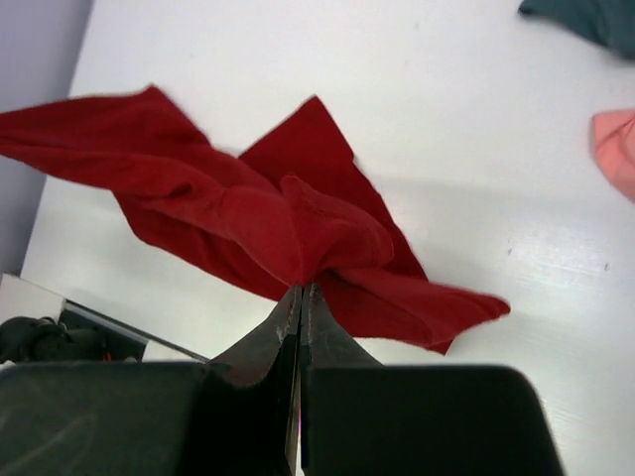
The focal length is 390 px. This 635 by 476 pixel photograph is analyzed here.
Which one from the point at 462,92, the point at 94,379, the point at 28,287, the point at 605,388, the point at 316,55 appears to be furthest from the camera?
the point at 28,287

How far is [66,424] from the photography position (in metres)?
0.031

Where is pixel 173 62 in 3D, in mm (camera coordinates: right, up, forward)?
(-247, 301, 657)

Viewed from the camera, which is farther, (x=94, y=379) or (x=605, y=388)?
(x=605, y=388)

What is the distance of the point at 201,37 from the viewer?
639 mm

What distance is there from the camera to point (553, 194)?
0.417 m

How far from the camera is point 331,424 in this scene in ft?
0.101

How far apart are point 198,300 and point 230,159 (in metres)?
0.212

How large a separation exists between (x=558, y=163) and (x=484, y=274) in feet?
0.467

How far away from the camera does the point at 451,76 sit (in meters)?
0.474

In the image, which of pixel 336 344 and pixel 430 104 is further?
pixel 430 104

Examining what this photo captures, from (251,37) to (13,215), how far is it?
0.557 metres

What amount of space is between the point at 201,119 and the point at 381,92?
28.8cm

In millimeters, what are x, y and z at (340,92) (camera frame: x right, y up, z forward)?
(29, 201, 529)

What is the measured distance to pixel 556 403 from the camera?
1.293ft

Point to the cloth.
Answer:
(298, 218)

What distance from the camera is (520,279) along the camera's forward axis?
0.420 meters

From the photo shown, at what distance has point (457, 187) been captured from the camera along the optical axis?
0.456m
